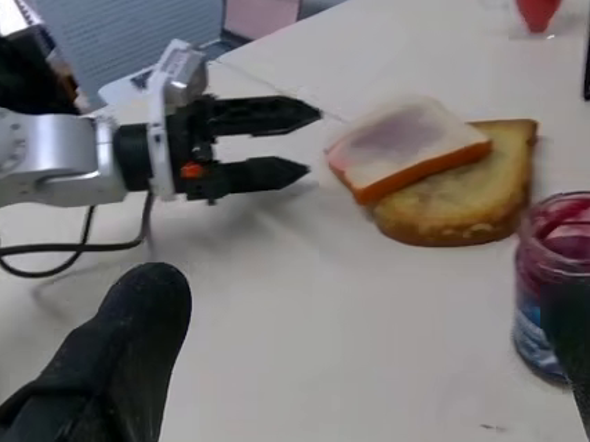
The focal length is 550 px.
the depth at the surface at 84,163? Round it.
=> ~36 cm.
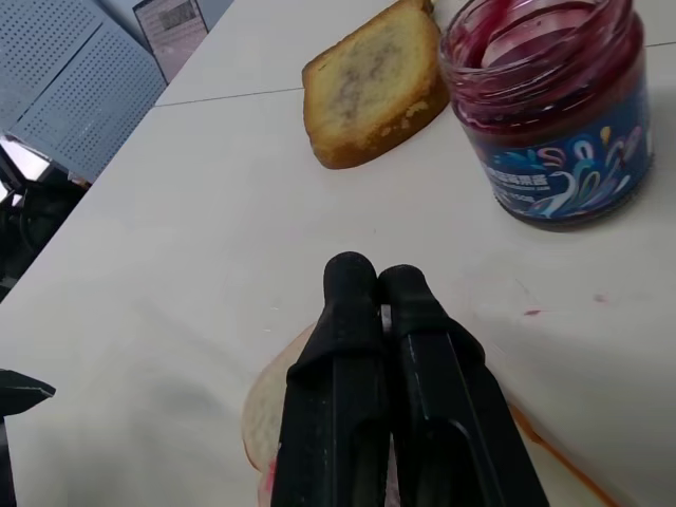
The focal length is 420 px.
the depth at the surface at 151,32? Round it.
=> ~104 cm.
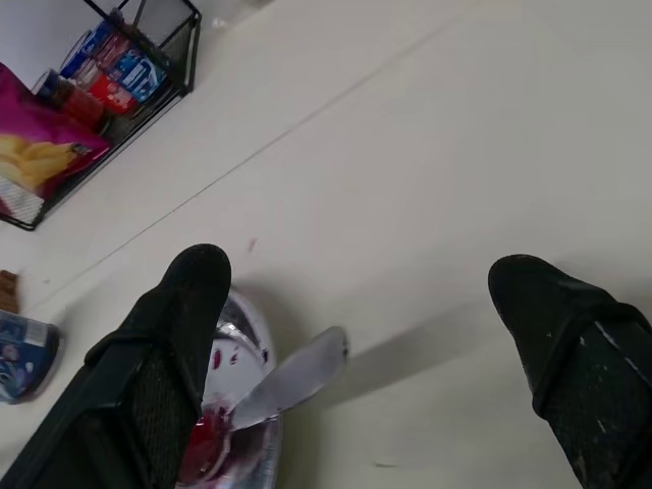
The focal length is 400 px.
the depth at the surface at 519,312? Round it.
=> ~9 cm.
